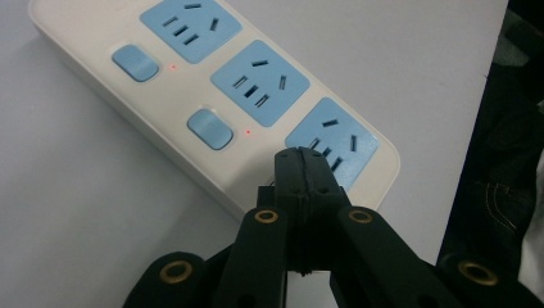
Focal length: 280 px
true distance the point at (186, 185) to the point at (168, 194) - 0.9 centimeters
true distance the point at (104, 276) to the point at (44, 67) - 10.3 centimeters
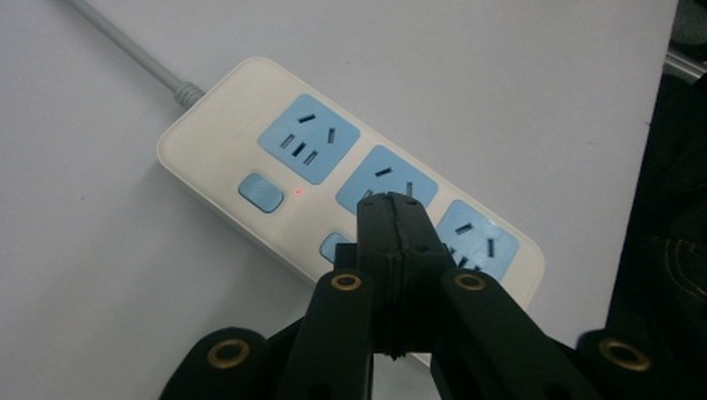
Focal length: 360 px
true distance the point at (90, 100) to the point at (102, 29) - 4.1 centimeters
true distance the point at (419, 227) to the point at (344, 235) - 6.6 centimeters
